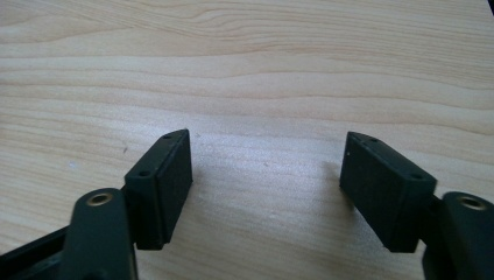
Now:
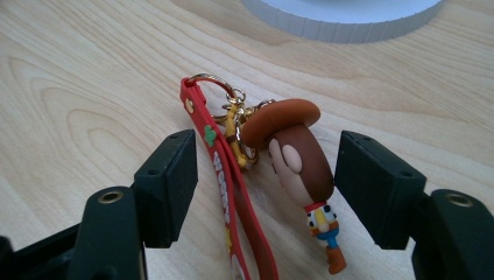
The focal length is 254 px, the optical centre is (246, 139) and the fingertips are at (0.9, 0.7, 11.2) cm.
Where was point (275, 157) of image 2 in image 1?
out of view
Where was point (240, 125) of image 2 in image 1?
out of view
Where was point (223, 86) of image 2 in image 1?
out of view
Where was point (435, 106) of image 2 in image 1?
[105, 23]
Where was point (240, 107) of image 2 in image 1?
out of view
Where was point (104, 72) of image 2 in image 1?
out of view
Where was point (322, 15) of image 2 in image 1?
out of view
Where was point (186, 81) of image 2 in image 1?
out of view
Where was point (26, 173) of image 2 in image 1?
out of view
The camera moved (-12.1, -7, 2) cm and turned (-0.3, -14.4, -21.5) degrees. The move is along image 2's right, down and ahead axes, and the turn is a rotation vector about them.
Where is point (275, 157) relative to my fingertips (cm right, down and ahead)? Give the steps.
Match in image 1: out of view, so can't triangulate
Depth by eye ≈ 10.7 cm
Right of the camera = (x − centre x) × depth / focal length = (275 − 246) × 10.7 / 254 = 1.2 cm
Down from the camera = (y − centre y) × depth / focal length = (157 − 139) × 10.7 / 254 = 0.8 cm
Offset = (right, down, depth) − fingertips = (1.2, 0.8, 10.7) − (0.9, 0.7, 11.2) = (0.3, 0.1, -0.5) cm
Between the fingers? yes
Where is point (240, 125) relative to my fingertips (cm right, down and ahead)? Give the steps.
Match in image 1: out of view, so can't triangulate
Depth by eye ≈ 12.0 cm
Right of the camera = (x − centre x) × depth / focal length = (240 − 246) × 12.0 / 254 = -0.3 cm
Down from the camera = (y − centre y) × depth / focal length = (125 − 139) × 12.0 / 254 = -0.7 cm
Offset = (right, down, depth) − fingertips = (-0.3, -0.7, 12.0) − (0.9, 0.7, 11.2) = (-1.2, -1.4, 0.8) cm
Between the fingers? maybe
